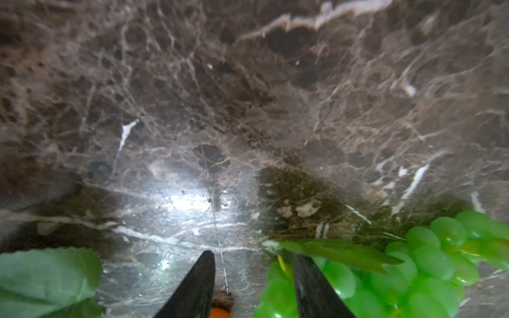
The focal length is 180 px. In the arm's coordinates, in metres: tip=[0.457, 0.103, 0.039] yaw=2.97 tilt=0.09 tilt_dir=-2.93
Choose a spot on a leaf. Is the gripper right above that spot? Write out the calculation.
Leaf: pixel (48, 278)
Going straight down, the gripper lands at: (248, 222)
Gap right in the picture ≈ -0.094 m
Gap up in the picture ≈ 0.003 m
Picture right, in the arm's axes = (cos(yaw), sin(yaw)) = (cos(2.97), sin(2.97)) = (-0.985, 0.171)
Picture up, in the arm's axes = (-sin(yaw), cos(yaw)) = (-0.171, -0.985)
Move = gap right × picture right + gap up × picture up = -0.094 × (-0.985, 0.171) + 0.003 × (-0.171, -0.985) = (0.092, -0.019) m
New position = tip + move = (0.457, 0.103) + (0.092, -0.019) = (0.549, 0.084) m
Length of the move = √(0.092² + (-0.019)²) = 0.094 m
Lined up (within 0.02 m)? 0.094 ≥ 0.02, so no
